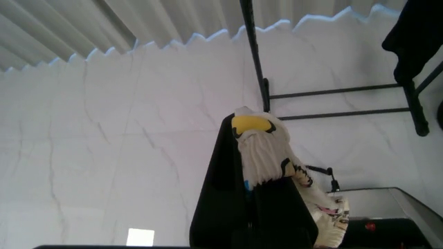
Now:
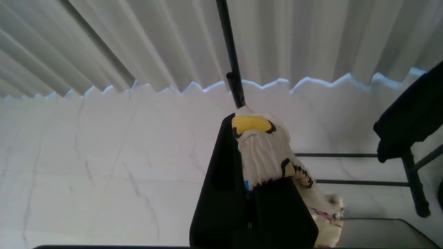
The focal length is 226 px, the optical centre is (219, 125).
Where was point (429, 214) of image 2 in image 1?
[428, 131]
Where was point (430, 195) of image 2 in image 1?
[430, 116]
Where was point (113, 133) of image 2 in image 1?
[121, 92]
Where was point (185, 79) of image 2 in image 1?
[187, 31]
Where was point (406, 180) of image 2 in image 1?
[407, 106]
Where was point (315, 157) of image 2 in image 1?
[320, 94]
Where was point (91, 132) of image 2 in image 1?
[99, 94]
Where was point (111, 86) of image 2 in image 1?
[113, 48]
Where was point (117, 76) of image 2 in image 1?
[118, 36]
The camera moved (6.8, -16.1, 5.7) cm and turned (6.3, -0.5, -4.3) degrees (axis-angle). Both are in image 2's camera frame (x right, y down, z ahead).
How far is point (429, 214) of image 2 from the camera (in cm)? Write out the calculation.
Same point in image 1: (428, 131)
Lens distortion: small
With the camera's turn undone = (428, 131) rotated by (-6.3, 0.5, 4.3) degrees = (432, 172)
Disparity in y = 172 - 214 = -42 px
Pixels from centre = 172 - 125 = 47 px
Depth = (focal length * move down - pixels from centre * move ahead) / disparity = (226 * (-16.1) - 47 * 5.7) / (-42) = (-3638.6 - 267.9) / (-42) = -3906.5 / (-42) = 93.0 cm
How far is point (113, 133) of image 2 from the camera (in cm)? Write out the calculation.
Same point in image 1: (121, 92)
Lens distortion: small
With the camera's turn undone = (121, 92) rotated by (-6.3, 0.5, 4.3) degrees = (126, 110)
Disparity in y = 110 - 133 = -23 px
Pixels from centre = 110 - 125 = -15 px
Depth = (focal length * move down - pixels from centre * move ahead) / disparity = (226 * (-16.1) - (-15) * 5.7) / (-23) = (-3638.6 - (-85.5)) / (-23) = -3553.1 / (-23) = 154.5 cm
